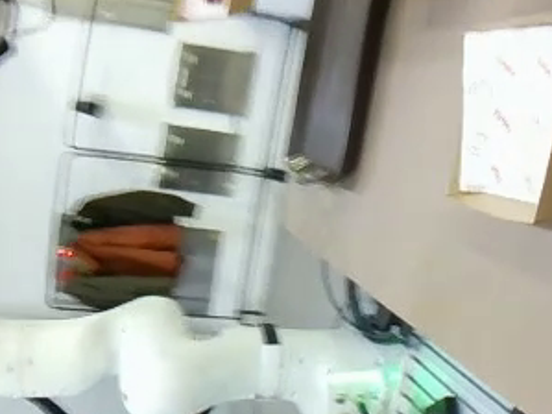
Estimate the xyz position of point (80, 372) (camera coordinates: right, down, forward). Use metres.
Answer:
(-0.285, 0.228, 0.912)

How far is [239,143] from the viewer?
14.505ft

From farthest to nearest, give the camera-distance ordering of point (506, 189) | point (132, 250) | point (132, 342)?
point (132, 250) → point (132, 342) → point (506, 189)

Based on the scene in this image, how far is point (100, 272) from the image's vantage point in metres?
4.02

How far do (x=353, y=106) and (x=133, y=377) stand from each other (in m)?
0.47

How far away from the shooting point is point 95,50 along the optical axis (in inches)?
164.00

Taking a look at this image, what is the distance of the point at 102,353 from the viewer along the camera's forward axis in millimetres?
931

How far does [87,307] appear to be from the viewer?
4.16m

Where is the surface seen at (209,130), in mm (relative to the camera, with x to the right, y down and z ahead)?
(-439, -503, 4367)

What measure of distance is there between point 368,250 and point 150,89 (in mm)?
3704

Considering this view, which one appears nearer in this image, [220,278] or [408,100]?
[408,100]

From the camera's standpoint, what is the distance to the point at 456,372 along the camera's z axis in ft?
2.62

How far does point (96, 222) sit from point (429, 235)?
3.69 meters

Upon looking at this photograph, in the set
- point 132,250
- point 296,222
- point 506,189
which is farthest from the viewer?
point 132,250

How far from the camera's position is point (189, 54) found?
430.9 centimetres

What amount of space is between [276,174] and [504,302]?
400.3cm

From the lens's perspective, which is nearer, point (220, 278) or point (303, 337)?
point (303, 337)

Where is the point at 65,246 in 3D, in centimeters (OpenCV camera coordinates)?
(-130.9, 22.1, 402.2)

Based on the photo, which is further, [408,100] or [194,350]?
[194,350]

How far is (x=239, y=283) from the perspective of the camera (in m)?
4.46

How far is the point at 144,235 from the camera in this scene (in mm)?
4102

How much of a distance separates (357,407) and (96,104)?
141.75 inches

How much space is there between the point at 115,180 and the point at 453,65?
3.81 m
